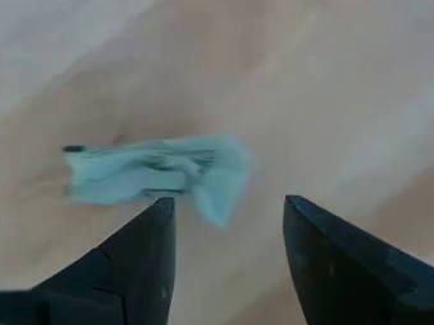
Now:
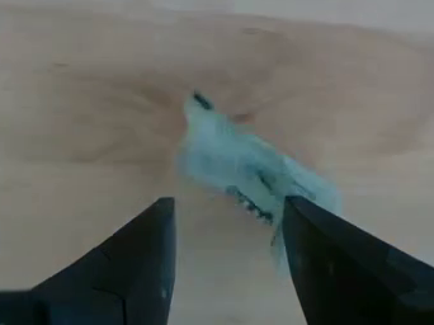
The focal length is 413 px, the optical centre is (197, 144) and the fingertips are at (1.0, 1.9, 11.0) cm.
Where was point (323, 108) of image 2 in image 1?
[179, 81]
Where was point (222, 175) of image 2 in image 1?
[123, 185]
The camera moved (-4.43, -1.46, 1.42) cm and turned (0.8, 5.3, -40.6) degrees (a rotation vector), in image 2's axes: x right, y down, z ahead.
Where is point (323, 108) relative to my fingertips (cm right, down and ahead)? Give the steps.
Match in image 1: (179, 81)
Lens distortion: small
Without the rotation = (179, 81) rotated by (-0.8, -5.3, 40.6) degrees = (187, 77)
Parallax in x = 187 − 323 = -136 px
Pixels from centre = 187 − 197 = -10 px
Depth = (focal length × move right − pixels from centre × move ahead) ÷ parallax = (413 × (-4.43) − (-10) × 1.42) ÷ (-136) = (-1829.59 − (-14.2)) ÷ (-136) = -1815.39 ÷ (-136) = 13.3 cm
Right of the camera = (x − centre x) × depth ÷ focal length = (323 − 197) × 13.3 ÷ 413 = 4.1 cm
Down from the camera = (y − centre y) × depth ÷ focal length = (108 − 144) × 13.3 ÷ 413 = -1.2 cm
From the fingertips = (right, down, depth) − fingertips = (4.1, -1.2, 13.3) − (1.0, 1.9, 11.0) = (3.1, -3.1, 2.3) cm
Is that point where the fingertips would close? no
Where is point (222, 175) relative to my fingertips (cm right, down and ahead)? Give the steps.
Match in image 1: (123, 185)
Lens distortion: small
Without the rotation = (123, 185) rotated by (-0.8, -5.3, 40.6) degrees = (75, 119)
Parallax in x = 75 − 222 = -147 px
Pixels from centre = 75 − 197 = -122 px
Depth = (focal length × move right − pixels from centre × move ahead) ÷ parallax = (413 × (-4.43) − (-122) × 1.42) ÷ (-147) = (-1829.59 − (-173.24)) ÷ (-147) = -1656.35 ÷ (-147) = 11.3 cm
Right of the camera = (x − centre x) × depth ÷ focal length = (222 − 197) × 11.3 ÷ 413 = 0.7 cm
Down from the camera = (y − centre y) × depth ÷ focal length = (175 − 144) × 11.3 ÷ 413 = 0.8 cm
From the fingertips = (right, down, depth) − fingertips = (0.7, 0.8, 11.3) − (1.0, 1.9, 11.0) = (-0.3, -1.1, 0.3) cm
Is that point where the fingertips would close? maybe
